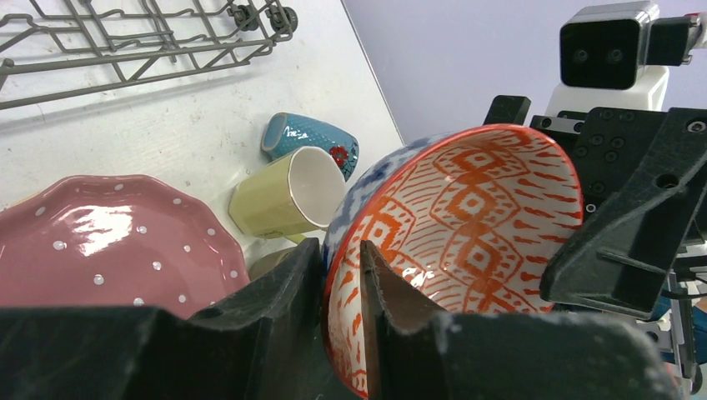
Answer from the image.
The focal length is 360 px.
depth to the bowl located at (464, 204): 18 centimeters.
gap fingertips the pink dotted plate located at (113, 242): 20 centimeters.
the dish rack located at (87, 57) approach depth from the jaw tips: 22 centimeters.
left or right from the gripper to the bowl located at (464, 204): Right.
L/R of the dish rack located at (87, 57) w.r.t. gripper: Left.
